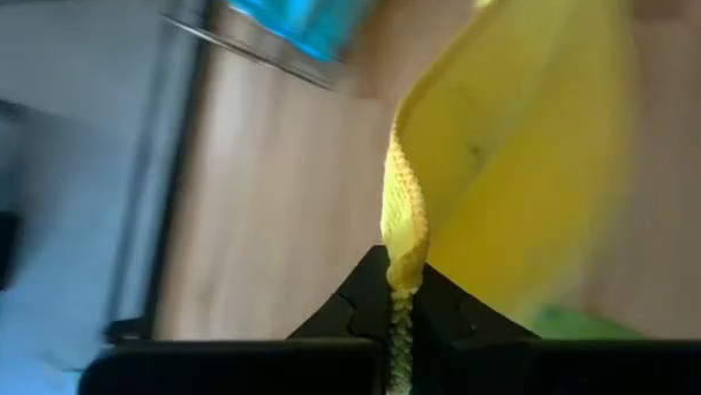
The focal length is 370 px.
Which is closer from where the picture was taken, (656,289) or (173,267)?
(656,289)

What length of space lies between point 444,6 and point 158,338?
0.556 m

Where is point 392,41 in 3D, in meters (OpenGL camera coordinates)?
(0.047, 0.176, -0.418)

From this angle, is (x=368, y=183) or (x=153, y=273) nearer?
(x=368, y=183)

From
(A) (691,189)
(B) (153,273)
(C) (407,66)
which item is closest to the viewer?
(A) (691,189)

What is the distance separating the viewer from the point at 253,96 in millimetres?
499

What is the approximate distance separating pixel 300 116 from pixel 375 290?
0.408 meters

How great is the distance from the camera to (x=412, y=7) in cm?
41.2

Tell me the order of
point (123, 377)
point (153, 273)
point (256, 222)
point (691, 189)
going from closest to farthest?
point (123, 377) < point (691, 189) < point (256, 222) < point (153, 273)

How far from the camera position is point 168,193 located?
546 mm

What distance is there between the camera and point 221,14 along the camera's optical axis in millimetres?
542

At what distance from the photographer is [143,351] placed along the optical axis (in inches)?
1.36

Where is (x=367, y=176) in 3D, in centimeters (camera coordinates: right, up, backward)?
(1.9, 2.3, -41.1)

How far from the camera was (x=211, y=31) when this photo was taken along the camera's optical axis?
546 mm

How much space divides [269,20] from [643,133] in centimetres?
39.9

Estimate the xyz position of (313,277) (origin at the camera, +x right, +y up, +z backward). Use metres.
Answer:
(-0.042, -0.091, -0.426)

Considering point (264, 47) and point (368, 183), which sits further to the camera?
point (264, 47)

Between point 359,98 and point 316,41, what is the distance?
0.264 ft

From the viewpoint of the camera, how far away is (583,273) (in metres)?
0.311

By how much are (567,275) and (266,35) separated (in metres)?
0.450

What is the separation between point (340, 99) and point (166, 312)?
1.228 feet

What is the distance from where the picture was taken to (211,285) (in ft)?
1.608

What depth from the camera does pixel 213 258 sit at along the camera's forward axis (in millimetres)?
494
